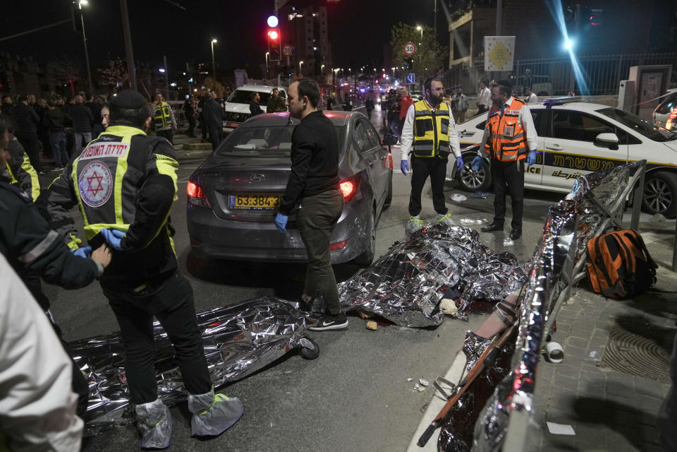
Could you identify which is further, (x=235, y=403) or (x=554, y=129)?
(x=554, y=129)

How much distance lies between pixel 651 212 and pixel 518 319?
253 inches

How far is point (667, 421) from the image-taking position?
6.00 feet

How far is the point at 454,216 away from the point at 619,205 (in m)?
2.86

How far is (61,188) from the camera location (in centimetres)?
270

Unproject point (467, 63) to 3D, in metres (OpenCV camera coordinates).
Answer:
(9.94, -12.55, 38.50)

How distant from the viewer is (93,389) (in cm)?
332

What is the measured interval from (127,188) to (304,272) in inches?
123

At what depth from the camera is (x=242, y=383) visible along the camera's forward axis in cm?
350

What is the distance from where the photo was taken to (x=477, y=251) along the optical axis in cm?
545

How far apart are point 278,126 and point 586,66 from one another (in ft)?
55.0

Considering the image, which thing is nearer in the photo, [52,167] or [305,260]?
[305,260]

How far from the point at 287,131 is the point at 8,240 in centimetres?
402

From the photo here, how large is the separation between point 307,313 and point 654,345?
2795 millimetres

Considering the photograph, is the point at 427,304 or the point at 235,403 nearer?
the point at 235,403

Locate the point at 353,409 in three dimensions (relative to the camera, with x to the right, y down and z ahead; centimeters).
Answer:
(10, 118, 321)

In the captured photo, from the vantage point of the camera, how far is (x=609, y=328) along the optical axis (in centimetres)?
419

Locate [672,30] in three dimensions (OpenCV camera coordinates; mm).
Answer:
(16494, -9666, 24625)

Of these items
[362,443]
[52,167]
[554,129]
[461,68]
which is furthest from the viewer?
[461,68]

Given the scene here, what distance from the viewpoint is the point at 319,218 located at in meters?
3.93

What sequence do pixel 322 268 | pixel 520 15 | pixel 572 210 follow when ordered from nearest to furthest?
pixel 572 210, pixel 322 268, pixel 520 15

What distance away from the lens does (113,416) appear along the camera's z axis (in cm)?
313

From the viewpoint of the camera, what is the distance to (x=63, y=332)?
4328mm
